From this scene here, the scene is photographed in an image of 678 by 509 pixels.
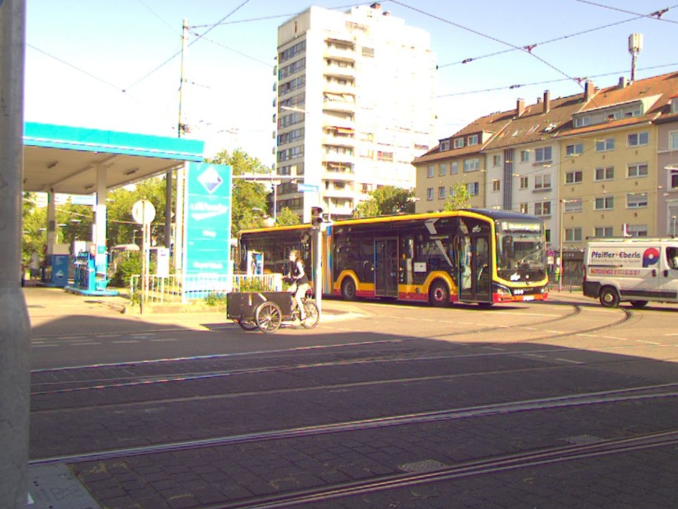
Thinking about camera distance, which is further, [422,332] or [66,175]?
[66,175]

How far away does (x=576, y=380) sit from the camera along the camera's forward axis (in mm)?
8170

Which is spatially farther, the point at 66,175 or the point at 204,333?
the point at 66,175

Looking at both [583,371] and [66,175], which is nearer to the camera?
[583,371]

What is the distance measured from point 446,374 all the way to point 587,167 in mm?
67074

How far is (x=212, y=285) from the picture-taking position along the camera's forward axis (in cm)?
1952

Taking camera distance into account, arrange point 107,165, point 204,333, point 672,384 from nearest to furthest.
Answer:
point 672,384, point 204,333, point 107,165

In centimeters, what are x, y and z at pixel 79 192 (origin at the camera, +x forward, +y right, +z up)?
(4144, -1553, 355)

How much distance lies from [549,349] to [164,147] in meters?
16.0

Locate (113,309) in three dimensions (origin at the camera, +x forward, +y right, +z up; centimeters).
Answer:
(1701, -554, -129)

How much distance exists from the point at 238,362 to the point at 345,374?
1.56 meters

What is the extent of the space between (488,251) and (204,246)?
408 inches

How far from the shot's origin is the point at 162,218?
33.6 meters

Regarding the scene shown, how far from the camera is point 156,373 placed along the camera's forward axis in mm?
8062

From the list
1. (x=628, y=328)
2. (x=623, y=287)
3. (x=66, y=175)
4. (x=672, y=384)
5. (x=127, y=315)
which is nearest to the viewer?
(x=672, y=384)

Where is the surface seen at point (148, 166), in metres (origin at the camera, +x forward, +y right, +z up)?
(27.48, -7.52, 3.33)

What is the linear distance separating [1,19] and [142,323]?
13.9 meters

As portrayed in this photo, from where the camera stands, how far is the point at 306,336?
1238cm

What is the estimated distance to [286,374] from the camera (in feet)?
26.7

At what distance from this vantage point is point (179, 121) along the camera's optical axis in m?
32.0

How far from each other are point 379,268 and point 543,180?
52863 millimetres

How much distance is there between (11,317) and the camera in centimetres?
1516

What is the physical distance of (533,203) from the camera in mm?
77566
